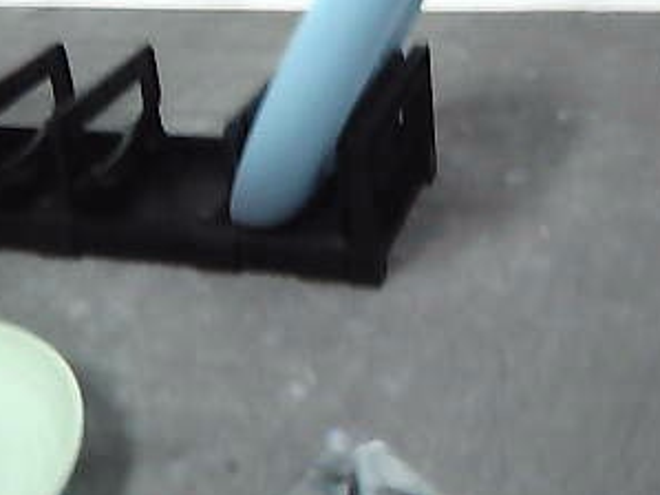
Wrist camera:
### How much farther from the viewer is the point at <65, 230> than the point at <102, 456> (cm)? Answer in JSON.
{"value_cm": 12.5}

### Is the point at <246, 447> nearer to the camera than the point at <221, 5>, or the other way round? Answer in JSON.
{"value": "point at <246, 447>"}

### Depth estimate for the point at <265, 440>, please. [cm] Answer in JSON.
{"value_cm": 38.2}

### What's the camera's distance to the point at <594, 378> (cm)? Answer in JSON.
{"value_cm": 39.2}

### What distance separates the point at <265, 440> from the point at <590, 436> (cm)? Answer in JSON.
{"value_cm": 12.3}

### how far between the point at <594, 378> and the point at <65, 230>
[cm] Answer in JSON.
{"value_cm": 27.4}

